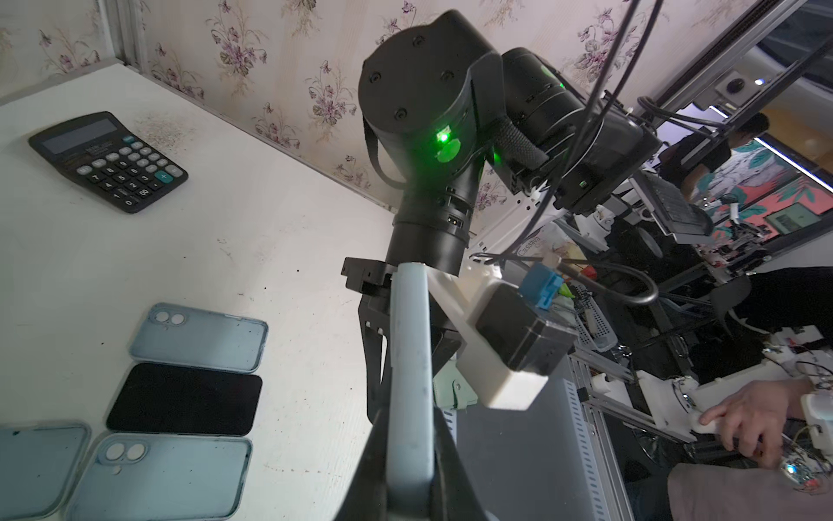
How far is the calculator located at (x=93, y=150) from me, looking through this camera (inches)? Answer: 17.8
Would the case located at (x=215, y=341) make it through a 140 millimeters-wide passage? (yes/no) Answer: yes
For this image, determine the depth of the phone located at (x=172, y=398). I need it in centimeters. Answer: 35.7
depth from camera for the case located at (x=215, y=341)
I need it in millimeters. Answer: 417
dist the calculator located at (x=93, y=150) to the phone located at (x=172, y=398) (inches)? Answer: 15.2
